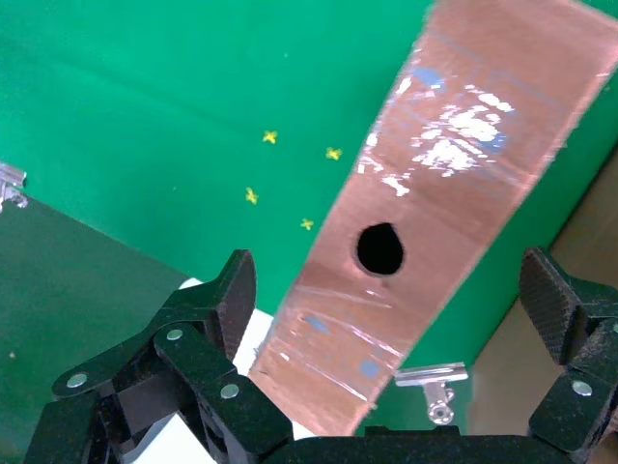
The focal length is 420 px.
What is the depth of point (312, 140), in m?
0.377
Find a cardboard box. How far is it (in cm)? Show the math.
Position in the image: (442, 202)
Endpoints: (360, 153), (490, 244)
Size in the image = √((490 − 360)² + (244 − 153)²) = 159 px
Actual size ≈ 5.3 cm
Depth = focal length × actual size ÷ size in the image = 420 × 5.3 ÷ 159 = 14.0 cm
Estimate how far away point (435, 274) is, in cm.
14.8
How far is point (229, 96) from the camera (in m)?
0.376
